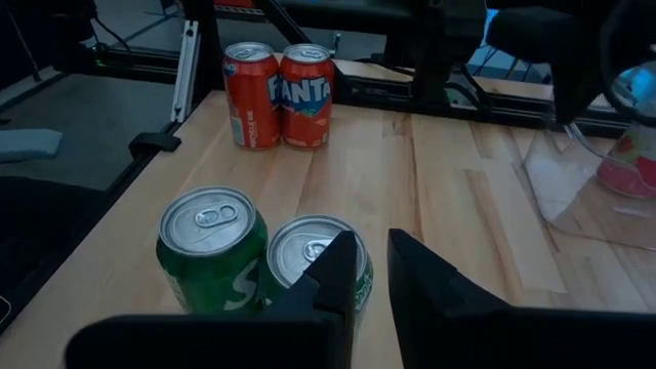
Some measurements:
Query: Assuming the green can at 301,240 stays put, should the red can at 251,77 be carried down or up in the picture to reach it?
Options: down | up
Result: down
Query: Camera-relative depth: does the red can at 251,77 move closer or farther to get to the green can at 301,240?
Options: farther | closer
Result: closer
Query: Is the red can at 251,77 narrow enough for gripper fingers that max out at 10 cm?
Options: No | Yes
Result: Yes
